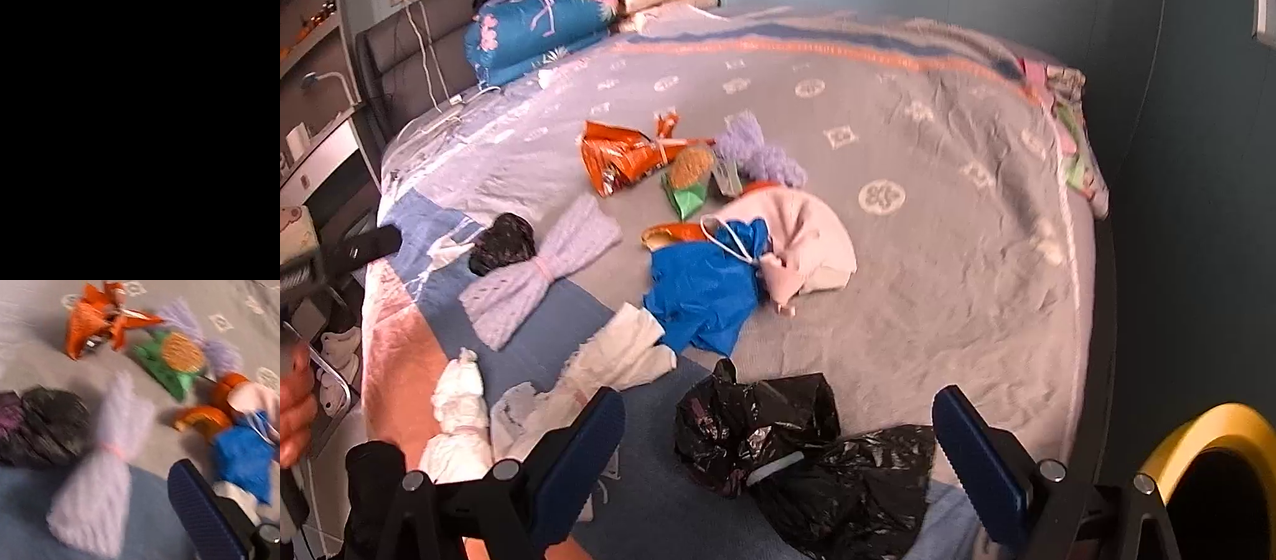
the blue bag seen at (x=243, y=452)/the green packet seen at (x=174, y=359) farther from lens:
green packet
distance camera to the orange snack wrapper seen at (x=99, y=324) (cm):
32.3
point (x=267, y=330) distance from lens (cm):
52.5
estimated 3D distance, point (x=267, y=330) to the green packet seen at (x=174, y=359) (cm):
28.0
farther-by point (x=197, y=418) vs the dark crumpled bag seen at (x=31, y=425) (cm):
10.8
point (x=224, y=436) vs point (x=68, y=535) closest:
point (x=68, y=535)
range the blue bag seen at (x=243, y=452) to the orange snack wrapper seen at (x=99, y=324) (cm):
19.3
